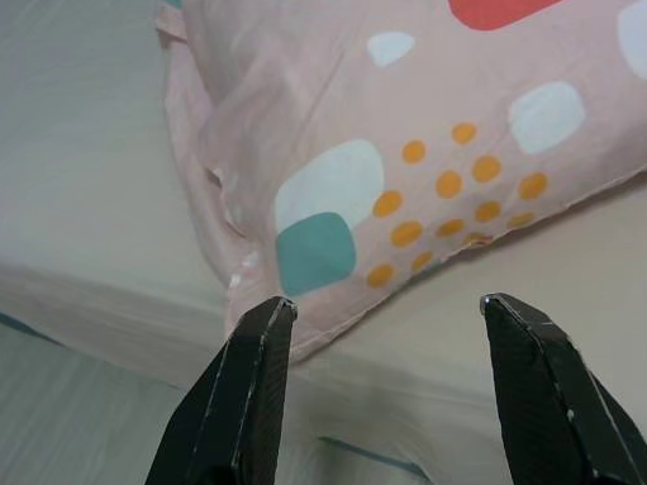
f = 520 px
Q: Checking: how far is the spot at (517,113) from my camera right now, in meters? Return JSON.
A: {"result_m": 0.266}
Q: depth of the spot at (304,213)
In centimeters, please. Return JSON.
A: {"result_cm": 28.9}
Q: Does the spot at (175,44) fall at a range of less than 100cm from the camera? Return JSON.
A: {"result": true}
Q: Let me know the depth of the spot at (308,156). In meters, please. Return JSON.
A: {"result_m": 0.293}
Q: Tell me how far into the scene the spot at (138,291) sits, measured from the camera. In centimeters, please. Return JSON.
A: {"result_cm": 43.7}
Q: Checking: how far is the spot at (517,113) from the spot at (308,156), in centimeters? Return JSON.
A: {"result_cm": 11.5}
